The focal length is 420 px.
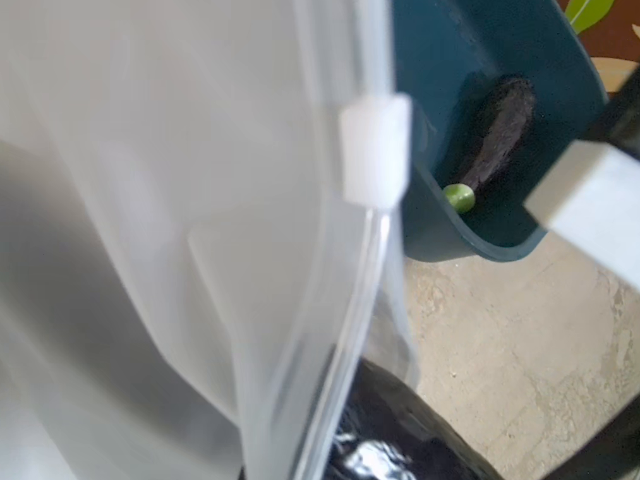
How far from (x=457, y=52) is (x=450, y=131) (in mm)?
79

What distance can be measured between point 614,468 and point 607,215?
83 mm

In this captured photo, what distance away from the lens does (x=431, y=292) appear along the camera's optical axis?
32.4cm

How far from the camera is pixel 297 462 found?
88mm

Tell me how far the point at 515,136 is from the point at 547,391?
0.193 metres

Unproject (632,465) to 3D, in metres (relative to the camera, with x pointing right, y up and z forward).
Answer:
(0.090, -0.062, 0.136)

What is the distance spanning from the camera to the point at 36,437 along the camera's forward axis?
167mm

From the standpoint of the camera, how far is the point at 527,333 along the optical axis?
37.1 cm

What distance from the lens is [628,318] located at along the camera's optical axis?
0.465 metres

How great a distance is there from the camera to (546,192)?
10.7cm

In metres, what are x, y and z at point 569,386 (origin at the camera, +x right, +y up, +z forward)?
(0.205, -0.116, 0.384)

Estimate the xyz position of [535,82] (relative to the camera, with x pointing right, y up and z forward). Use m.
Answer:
(0.186, 0.130, 0.406)

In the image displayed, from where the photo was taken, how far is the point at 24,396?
0.168 meters

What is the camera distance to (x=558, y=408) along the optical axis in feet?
1.210

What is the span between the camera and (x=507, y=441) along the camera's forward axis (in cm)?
32.8
